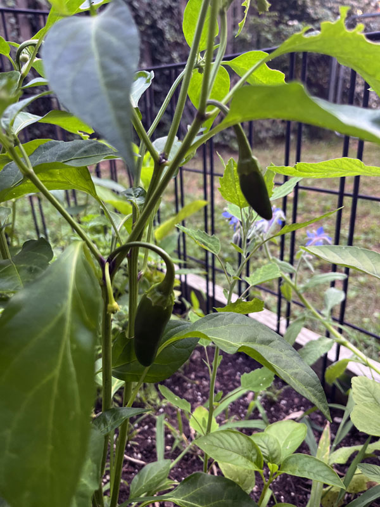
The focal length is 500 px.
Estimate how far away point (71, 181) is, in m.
0.373
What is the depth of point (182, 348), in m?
0.384
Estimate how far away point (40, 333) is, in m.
0.271
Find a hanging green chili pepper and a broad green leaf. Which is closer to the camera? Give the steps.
Hanging green chili pepper: pixel (251, 177), depth ~ 30.3 cm
Broad green leaf: pixel (261, 350), depth ~ 34.7 cm
Compare the depths: 30.3 < 34.7
Closer: hanging green chili pepper
